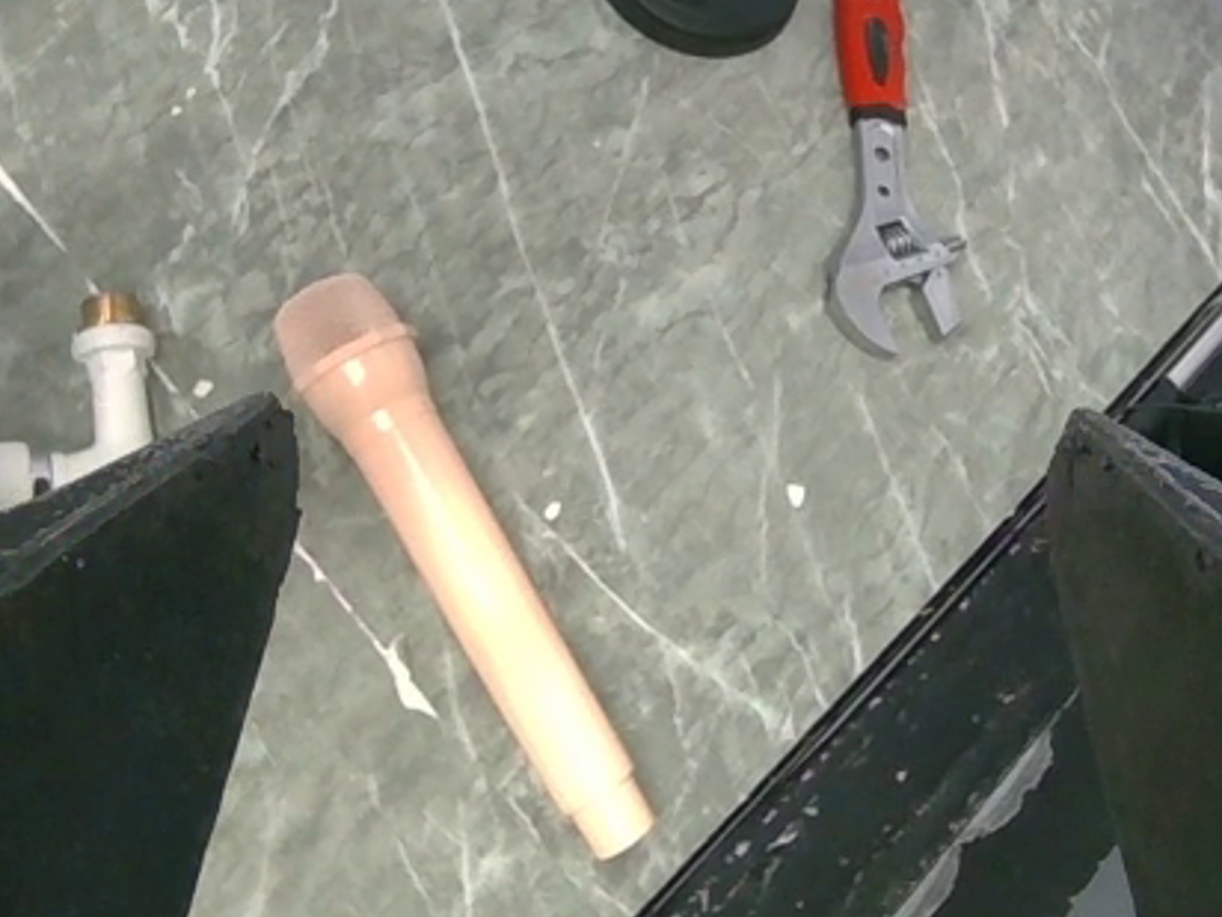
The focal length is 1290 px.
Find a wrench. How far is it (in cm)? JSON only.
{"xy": [897, 253], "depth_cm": 60.7}
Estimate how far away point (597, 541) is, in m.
0.516
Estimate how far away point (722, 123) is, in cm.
61.8
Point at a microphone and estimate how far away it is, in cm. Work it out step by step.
Pixel: (354, 372)
Opposite edges: (309, 289), (646, 831)
Span in pixels = √((646 - 309)² + (831 - 289)²) = 638 px
Actual span ≈ 23.1 cm
Distance from the camera = focal length · actual span / span in pixels = 1290 · 23.1 / 638 = 46.7 cm
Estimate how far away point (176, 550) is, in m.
0.114
